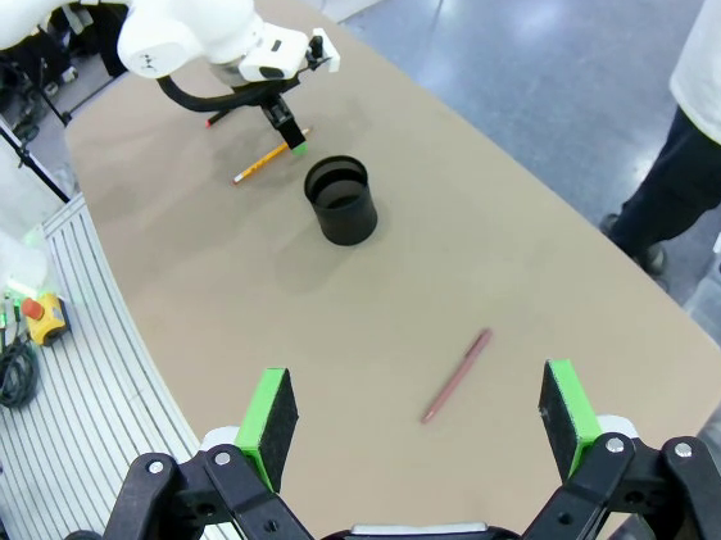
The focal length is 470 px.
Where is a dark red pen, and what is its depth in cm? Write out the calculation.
Position in the image: (458, 376)
Edge pixels: (423, 424), (489, 328)
Span in the image = √((489 - 423)² + (424 - 328)²) = 116 px
True span ≈ 14.2 cm
Distance from the camera = focal length · true span / span in the image = 470 · 14.2 / 116 = 57.5 cm
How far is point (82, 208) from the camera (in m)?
0.872
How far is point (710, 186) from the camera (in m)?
0.949
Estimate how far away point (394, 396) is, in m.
0.542
